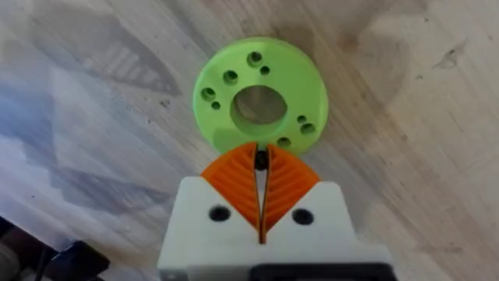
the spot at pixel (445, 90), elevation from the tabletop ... 0 mm
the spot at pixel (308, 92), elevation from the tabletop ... 39 mm
